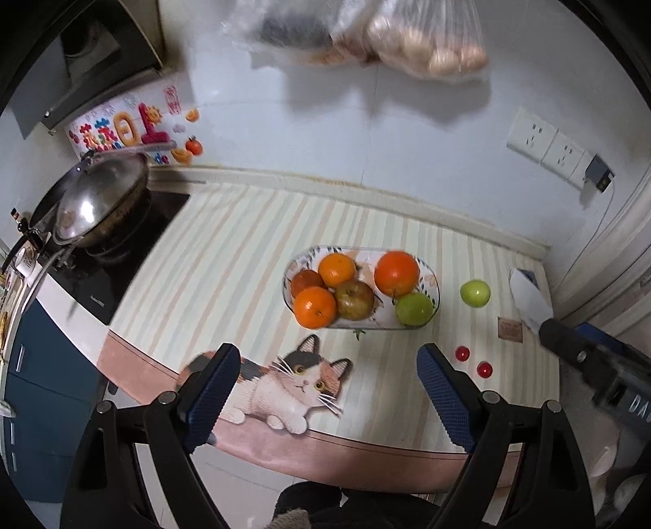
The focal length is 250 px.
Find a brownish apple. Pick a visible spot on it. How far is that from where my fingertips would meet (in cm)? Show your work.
Where the fingertips would meet: at (326, 340), depth ≈ 13.1 cm
Brownish apple: at (355, 300), depth ≈ 36.4 cm
Ahead = object depth − fingertip depth = 36.4 − 13.1 = 23.3 cm
Right of the fingertips ≈ 4.1 cm
Down from the fingertips ≈ 0.2 cm
Total distance = √(ahead² + right² + down²) = √(23.3² + 4.1² + 0.2²) = 23.7 cm
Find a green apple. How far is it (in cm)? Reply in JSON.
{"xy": [414, 309], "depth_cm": 36.5}
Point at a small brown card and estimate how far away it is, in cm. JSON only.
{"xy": [510, 328], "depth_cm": 40.6}
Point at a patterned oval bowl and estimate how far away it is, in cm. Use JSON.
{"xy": [432, 285], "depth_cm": 42.7}
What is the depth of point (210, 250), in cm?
48.2
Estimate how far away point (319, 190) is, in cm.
55.7
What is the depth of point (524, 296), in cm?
41.8
